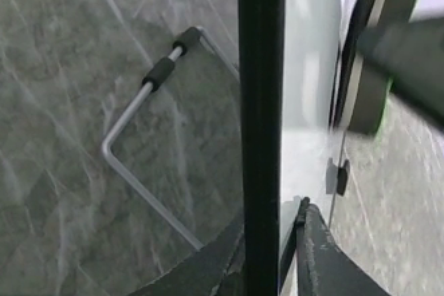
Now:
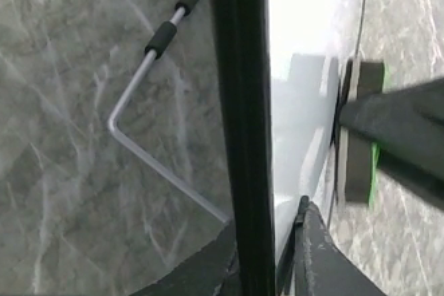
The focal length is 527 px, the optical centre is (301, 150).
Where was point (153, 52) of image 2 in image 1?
[150, 84]
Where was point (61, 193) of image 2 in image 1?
[76, 221]
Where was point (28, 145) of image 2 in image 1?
[44, 171]
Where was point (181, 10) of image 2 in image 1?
[179, 48]
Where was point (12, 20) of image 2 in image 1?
[27, 45]
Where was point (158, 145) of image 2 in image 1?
[162, 175]
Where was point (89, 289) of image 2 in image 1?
out of view
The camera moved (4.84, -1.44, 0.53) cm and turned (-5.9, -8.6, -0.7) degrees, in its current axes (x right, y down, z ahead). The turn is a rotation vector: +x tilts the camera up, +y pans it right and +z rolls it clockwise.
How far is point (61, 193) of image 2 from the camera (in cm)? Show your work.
Match in image 1: (76, 221)
Lens distortion: small
With the camera's turn undone = (76, 221) rotated by (5.9, 8.6, 0.7) degrees = (165, 162)
Disparity in x = 165 - 61 = 104 px
Pixels from centre = 165 - 301 = -136 px
Depth = (focal length * move right - pixels from centre * move ahead) / disparity = (527 * 4.84 - (-136) * 0.53) / 104 = (2550.68 - (-72.08)) / 104 = 2622.76 / 104 = 25.2 cm
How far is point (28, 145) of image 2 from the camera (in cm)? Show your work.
Match in image 1: (44, 171)
Lens distortion: small
With the camera's turn undone = (44, 171) rotated by (5.9, 8.6, 0.7) degrees = (136, 114)
Disparity in x = 136 - 28 = 108 px
Pixels from centre = 136 - 301 = -165 px
Depth = (focal length * move right - pixels from centre * move ahead) / disparity = (527 * 4.84 - (-165) * 0.53) / 108 = (2550.68 - (-87.45)) / 108 = 2638.13 / 108 = 24.4 cm
